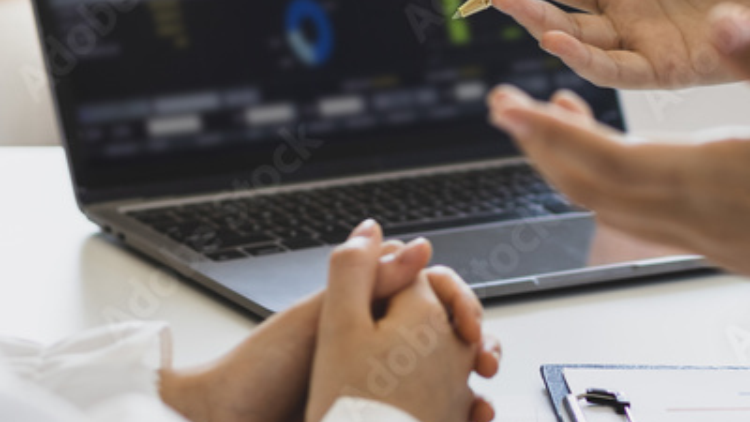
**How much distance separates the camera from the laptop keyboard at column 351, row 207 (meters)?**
1.45 m, roughly.

